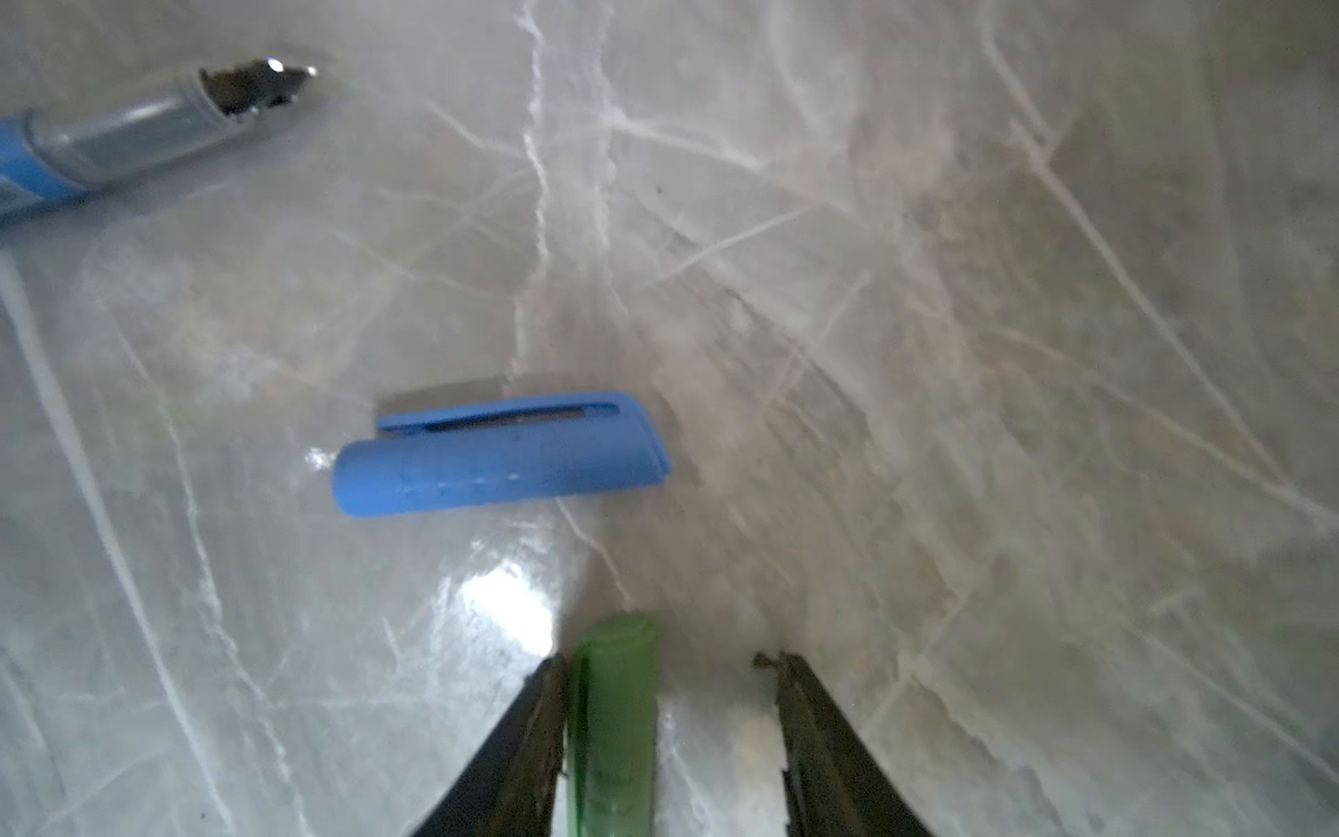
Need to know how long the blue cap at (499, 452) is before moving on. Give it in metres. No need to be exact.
0.06
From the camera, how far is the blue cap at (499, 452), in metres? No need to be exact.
0.08
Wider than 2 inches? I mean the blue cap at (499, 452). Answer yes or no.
No.
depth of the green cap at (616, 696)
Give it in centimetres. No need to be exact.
9
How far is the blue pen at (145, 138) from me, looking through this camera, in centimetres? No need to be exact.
8
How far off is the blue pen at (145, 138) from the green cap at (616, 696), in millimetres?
125
